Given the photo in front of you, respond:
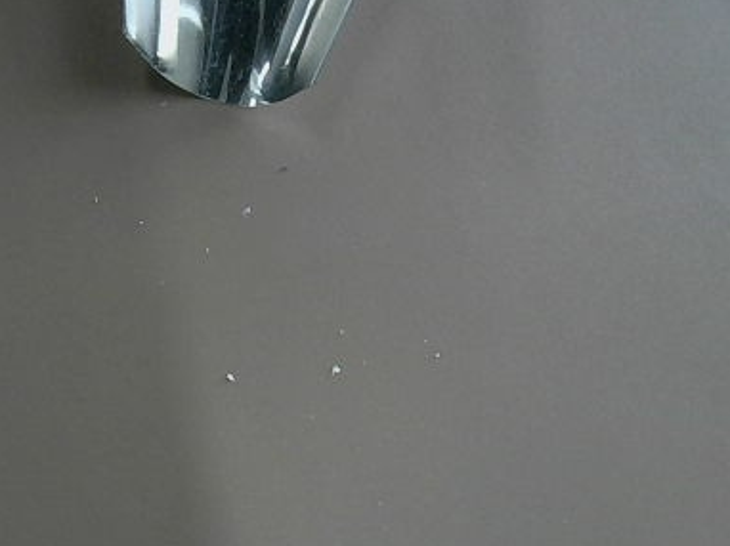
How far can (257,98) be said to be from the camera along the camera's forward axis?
1.015ft

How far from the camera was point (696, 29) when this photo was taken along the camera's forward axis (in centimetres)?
32.3

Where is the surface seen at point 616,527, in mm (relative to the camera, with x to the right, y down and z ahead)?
(92, 94, 338)

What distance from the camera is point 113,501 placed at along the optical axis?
328 mm

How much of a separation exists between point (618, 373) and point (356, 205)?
0.114 m

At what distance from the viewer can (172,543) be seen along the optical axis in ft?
1.086

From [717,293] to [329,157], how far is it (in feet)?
0.492

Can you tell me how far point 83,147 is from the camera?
31.7cm

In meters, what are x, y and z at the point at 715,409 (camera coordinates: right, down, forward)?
(0.128, 0.050, 0.336)

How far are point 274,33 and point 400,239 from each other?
0.285 ft

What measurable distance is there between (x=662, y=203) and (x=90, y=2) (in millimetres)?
221

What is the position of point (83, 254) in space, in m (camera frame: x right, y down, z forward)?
(-0.104, -0.007, 0.320)

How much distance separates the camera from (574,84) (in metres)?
0.323

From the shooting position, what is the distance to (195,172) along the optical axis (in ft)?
1.048

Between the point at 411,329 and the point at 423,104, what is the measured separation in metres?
0.083

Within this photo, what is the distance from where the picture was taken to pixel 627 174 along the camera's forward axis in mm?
327

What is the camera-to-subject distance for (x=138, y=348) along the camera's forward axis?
324mm

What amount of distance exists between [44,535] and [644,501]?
223mm
